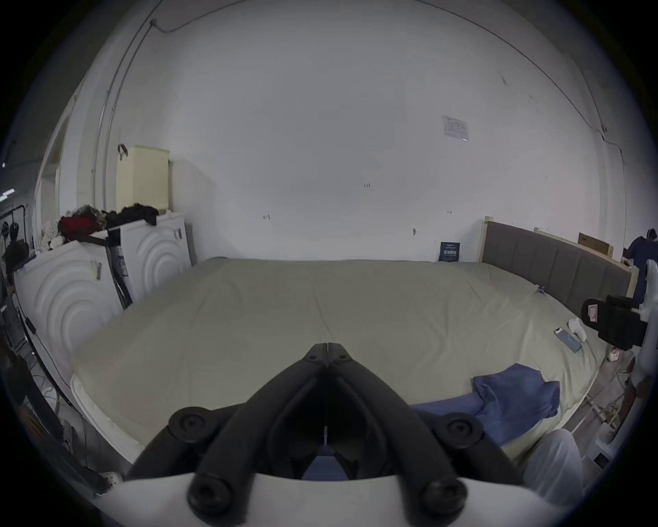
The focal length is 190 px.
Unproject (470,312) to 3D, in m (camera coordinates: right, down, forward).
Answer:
(0.511, 0.173, 0.574)

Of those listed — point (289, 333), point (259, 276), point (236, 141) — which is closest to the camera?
point (289, 333)

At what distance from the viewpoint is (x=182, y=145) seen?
1.009 m

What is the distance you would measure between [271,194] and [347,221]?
517 mm

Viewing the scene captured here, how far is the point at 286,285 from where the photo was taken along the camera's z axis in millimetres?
802

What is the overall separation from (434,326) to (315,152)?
3.652 ft

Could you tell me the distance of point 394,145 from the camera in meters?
1.043

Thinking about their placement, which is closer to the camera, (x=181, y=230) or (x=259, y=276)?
(x=259, y=276)

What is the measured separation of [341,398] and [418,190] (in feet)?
4.330

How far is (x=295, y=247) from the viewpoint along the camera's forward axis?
125.1 cm

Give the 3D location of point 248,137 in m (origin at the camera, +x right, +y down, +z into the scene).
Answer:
(-0.529, -0.829, 1.027)

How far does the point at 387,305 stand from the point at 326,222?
2.356 ft

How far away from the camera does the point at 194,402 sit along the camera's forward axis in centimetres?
26.3

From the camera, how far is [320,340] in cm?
48.5

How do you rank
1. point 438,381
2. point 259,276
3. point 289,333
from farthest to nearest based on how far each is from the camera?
point 259,276, point 289,333, point 438,381

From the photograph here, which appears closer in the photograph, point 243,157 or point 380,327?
point 380,327

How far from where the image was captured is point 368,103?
952 mm

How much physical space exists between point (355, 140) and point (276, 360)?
1212 millimetres

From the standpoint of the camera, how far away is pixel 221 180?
3.655 ft

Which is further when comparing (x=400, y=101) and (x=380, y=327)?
(x=400, y=101)

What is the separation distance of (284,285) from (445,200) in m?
1.168

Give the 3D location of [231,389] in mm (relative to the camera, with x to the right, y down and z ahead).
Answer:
(-203, 260, 316)

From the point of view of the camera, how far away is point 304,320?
1.877ft
